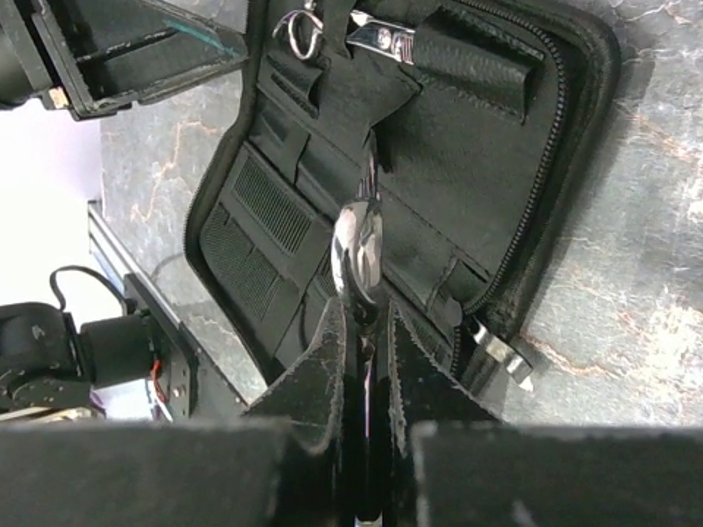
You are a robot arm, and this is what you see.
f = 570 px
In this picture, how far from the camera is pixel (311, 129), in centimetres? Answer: 28.6
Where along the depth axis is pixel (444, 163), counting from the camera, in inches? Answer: 8.4
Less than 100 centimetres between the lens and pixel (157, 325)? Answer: Yes.
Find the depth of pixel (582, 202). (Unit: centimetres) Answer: 17.6
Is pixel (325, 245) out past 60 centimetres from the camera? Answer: No.
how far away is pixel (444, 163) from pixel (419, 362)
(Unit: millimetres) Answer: 127
